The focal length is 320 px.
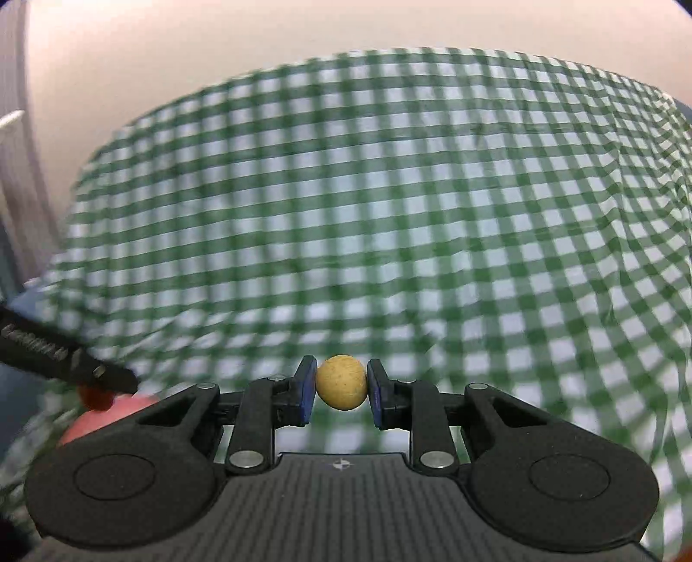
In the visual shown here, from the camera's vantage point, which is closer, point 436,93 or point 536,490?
point 536,490

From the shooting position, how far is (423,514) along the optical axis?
4.2 centimetres

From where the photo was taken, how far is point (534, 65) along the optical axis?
1.625 feet

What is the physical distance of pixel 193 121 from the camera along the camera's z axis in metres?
0.559

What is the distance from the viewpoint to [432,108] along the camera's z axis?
53.3 centimetres

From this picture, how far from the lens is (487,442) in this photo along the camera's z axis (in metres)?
0.065

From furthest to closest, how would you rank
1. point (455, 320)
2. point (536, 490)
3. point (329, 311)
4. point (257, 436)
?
point (329, 311), point (455, 320), point (257, 436), point (536, 490)

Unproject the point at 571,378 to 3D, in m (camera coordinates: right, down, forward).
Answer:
(0.260, 0.101, 0.291)

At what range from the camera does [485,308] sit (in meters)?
0.421

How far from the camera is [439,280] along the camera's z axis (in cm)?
47.6

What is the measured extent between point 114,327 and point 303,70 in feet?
2.038

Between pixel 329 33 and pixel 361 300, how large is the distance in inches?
25.21

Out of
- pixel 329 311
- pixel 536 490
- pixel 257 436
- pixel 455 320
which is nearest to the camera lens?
pixel 536 490

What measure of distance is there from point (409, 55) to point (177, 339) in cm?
69.0

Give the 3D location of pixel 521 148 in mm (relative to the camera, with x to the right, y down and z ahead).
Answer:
(335, -263, 498)

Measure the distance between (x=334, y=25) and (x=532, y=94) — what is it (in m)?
0.481

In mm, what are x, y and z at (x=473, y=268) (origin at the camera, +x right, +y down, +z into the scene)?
(197, -32, 460)

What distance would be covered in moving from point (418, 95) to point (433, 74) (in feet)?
0.213

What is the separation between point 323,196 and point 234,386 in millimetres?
351

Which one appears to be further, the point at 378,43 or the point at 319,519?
the point at 378,43

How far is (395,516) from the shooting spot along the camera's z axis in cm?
4.2

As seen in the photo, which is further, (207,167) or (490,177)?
(207,167)

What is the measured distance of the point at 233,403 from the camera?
0.088 meters
